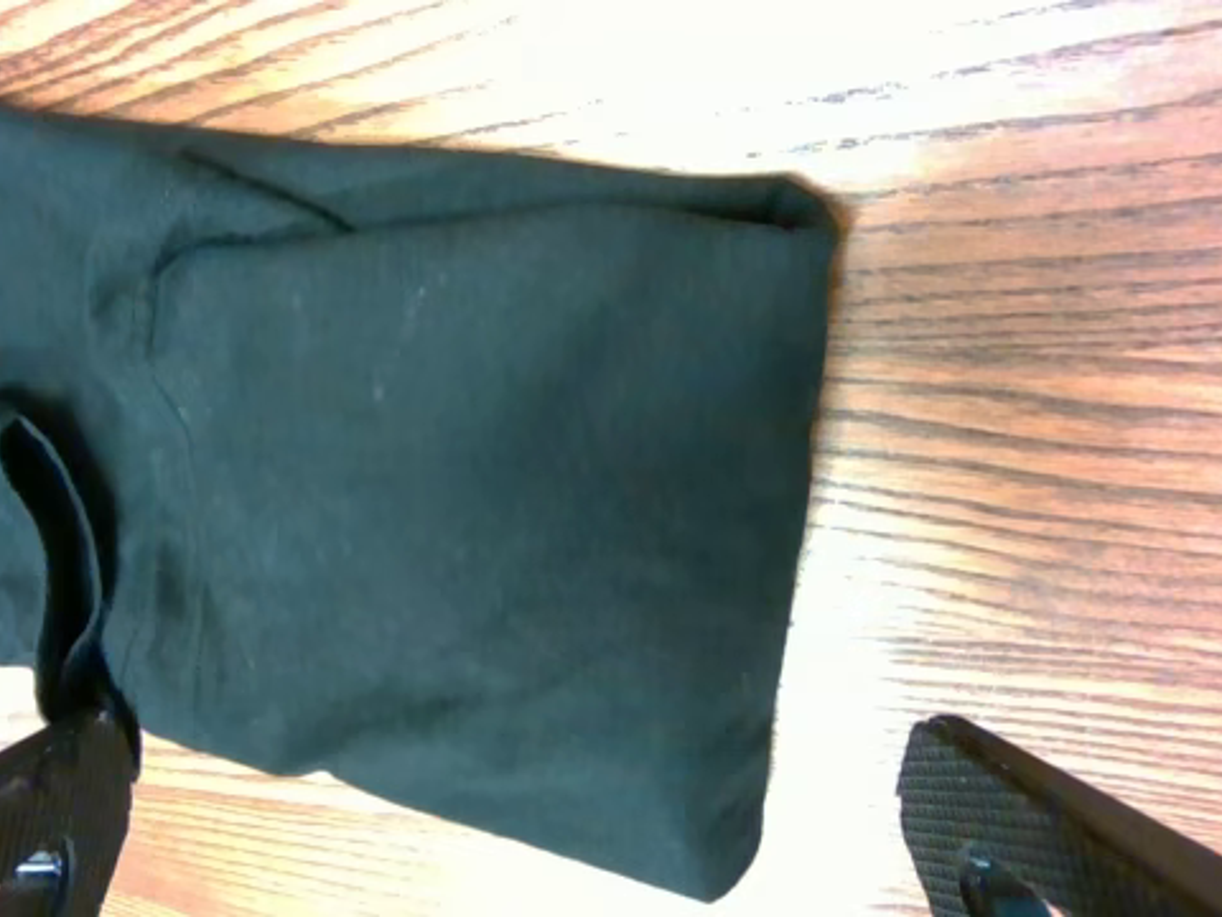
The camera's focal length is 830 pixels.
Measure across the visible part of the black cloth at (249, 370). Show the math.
Actual size ~ 19.0 cm
Edges: (210, 748), (273, 140)
Apparent size = sqrt((273 - 210)**2 + (748 - 140)**2) = 611 px
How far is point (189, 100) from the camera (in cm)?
22.6
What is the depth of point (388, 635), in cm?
23.0
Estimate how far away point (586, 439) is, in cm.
19.5
